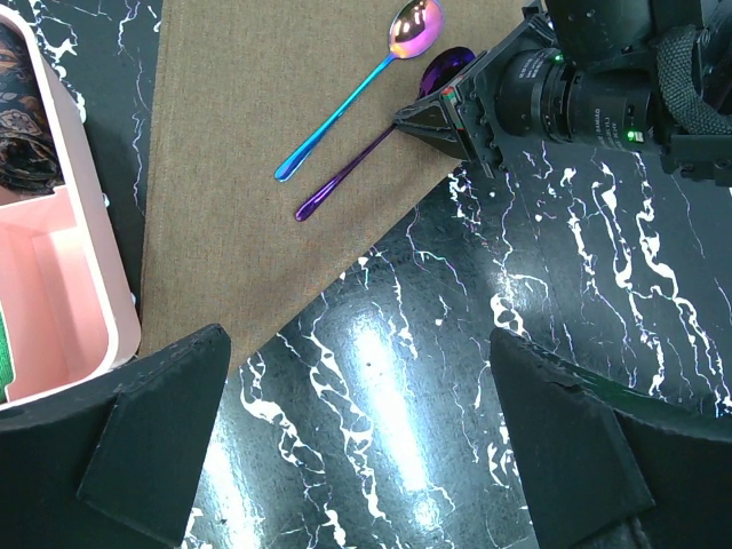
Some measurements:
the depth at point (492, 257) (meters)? 0.395 m.
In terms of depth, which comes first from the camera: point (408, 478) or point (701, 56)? Point (701, 56).
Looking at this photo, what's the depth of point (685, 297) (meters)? 0.429 m.
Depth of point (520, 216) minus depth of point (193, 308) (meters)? 0.065 m.
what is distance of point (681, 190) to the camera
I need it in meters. 0.442 m.
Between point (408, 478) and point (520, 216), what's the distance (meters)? 0.247 m.
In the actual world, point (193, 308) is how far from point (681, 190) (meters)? 0.471 m.
